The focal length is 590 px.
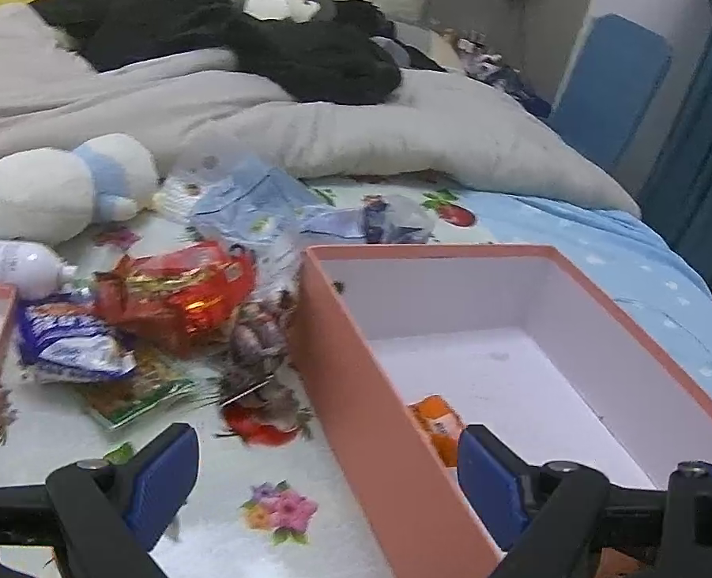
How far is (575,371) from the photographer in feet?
2.065

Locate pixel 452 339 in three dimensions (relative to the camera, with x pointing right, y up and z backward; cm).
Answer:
(10.8, -5.6, -65.7)

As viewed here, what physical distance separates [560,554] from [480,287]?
1.917 ft

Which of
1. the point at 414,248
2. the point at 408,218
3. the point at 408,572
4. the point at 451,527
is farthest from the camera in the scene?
the point at 408,218

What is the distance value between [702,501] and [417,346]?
55.0cm

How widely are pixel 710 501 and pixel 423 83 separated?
4.162 feet

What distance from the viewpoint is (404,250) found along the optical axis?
1.882 ft

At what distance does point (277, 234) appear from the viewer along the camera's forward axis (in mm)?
705

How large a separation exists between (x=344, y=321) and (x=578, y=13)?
75.87 inches

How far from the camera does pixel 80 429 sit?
43.5 centimetres

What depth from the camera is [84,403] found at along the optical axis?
450 mm

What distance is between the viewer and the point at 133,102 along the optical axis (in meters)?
0.755

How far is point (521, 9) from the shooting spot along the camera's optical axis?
2.129 meters

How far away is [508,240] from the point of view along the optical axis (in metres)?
0.891

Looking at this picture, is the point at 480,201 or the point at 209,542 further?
the point at 480,201

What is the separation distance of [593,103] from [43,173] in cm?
181.4

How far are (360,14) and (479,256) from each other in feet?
4.312

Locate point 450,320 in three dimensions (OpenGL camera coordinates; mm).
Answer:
(104, -35, -654)

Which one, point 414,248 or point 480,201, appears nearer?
point 414,248

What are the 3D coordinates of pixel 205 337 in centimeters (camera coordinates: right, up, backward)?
(-13.7, -4.4, -53.0)

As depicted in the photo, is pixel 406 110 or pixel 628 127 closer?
pixel 406 110

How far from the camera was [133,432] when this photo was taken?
0.448 m

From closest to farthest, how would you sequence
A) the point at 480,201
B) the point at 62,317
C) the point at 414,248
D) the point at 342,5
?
the point at 62,317
the point at 414,248
the point at 480,201
the point at 342,5
